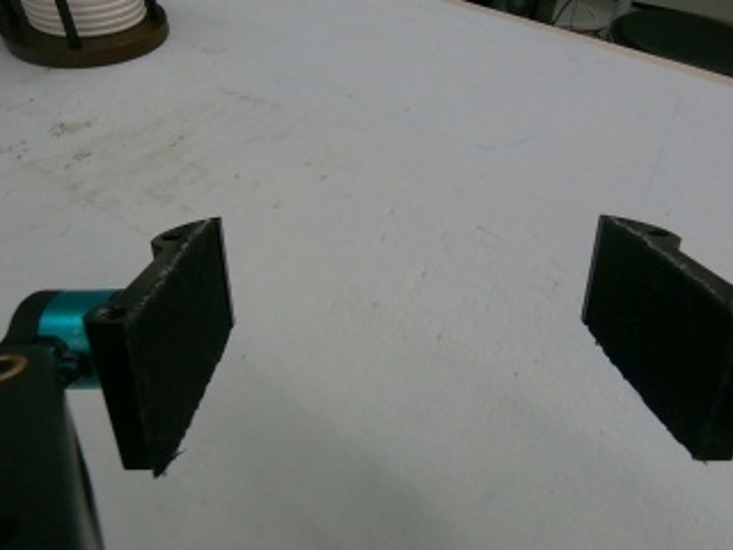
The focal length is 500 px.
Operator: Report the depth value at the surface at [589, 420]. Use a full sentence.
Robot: The estimated depth of the surface at [589, 420] from the camera is 17.4 centimetres.
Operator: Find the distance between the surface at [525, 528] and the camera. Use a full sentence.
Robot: Along the camera's viewing axis, the surface at [525, 528] is 14.9 centimetres out.
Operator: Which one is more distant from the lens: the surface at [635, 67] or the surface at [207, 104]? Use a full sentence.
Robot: Of the surface at [635, 67] and the surface at [207, 104], the one with the larger depth is the surface at [635, 67].
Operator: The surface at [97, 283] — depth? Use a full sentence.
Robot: Looking through the camera, the surface at [97, 283] is about 20.3 centimetres away.
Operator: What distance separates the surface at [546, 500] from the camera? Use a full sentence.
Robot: In camera coordinates, the surface at [546, 500] has a depth of 15.5 centimetres.
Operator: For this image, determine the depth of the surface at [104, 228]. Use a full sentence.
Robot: The depth of the surface at [104, 228] is 22.4 centimetres.
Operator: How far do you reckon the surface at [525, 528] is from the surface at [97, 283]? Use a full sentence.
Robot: The surface at [525, 528] and the surface at [97, 283] are 18.2 centimetres apart.
